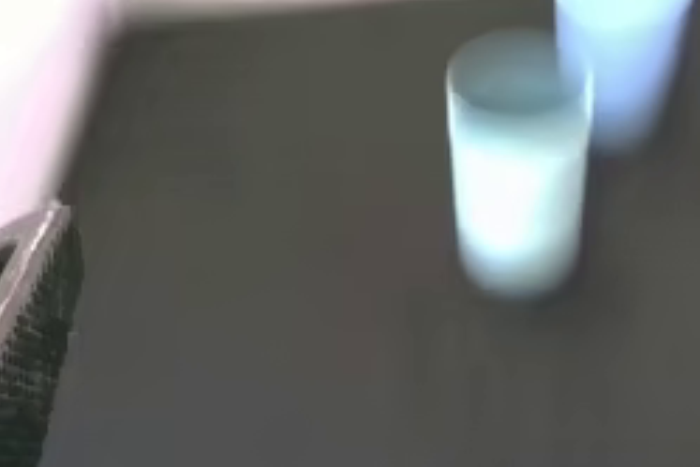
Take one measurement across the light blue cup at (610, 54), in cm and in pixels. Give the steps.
Real span ≈ 6.5 cm
Edges: (563, 54), (678, 54)
Span in pixels = 678 − 563 = 115 px
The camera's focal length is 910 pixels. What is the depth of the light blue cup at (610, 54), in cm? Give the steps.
Depth = focal length × real span / span in pixels = 910 × 6.5 / 115 = 51.4 cm
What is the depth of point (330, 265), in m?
0.531
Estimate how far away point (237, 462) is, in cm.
44.3
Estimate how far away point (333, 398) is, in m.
0.463
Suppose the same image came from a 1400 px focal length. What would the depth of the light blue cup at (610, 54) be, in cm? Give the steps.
Depth = focal length × real span / span in pixels = 1400 × 6.5 / 115 = 79.1 cm
